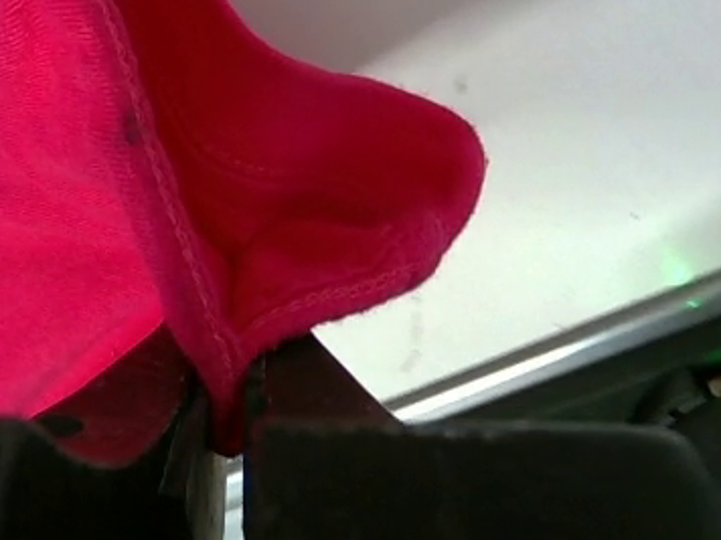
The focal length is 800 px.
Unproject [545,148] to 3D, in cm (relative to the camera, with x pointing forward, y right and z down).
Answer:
(18.5, 4.2, -2.8)

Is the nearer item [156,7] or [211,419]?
[211,419]

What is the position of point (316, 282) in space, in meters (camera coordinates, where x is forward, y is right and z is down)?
(0.124, -0.007, 0.002)

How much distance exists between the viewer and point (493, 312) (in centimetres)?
22.3

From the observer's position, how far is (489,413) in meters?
0.252

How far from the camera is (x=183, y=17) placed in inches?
5.10

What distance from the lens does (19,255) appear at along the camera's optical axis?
0.173 meters

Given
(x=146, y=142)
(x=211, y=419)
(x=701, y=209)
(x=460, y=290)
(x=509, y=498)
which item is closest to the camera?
(x=509, y=498)

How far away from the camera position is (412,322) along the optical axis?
0.226 meters

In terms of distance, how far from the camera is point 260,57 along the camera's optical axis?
0.131m

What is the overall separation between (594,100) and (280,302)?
0.096m

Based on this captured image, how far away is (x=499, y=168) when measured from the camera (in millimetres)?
189

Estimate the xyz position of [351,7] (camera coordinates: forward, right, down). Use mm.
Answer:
(160, -2, -54)

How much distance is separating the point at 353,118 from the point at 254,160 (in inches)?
0.71

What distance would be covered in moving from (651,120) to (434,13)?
55 mm

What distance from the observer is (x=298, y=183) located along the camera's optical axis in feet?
0.433

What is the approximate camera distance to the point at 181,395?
0.276 feet

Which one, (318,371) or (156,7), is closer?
(318,371)

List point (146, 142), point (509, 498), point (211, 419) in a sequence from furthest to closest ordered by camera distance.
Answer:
point (146, 142) > point (211, 419) > point (509, 498)

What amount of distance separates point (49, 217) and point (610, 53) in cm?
12.3

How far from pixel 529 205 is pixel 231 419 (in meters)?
0.134
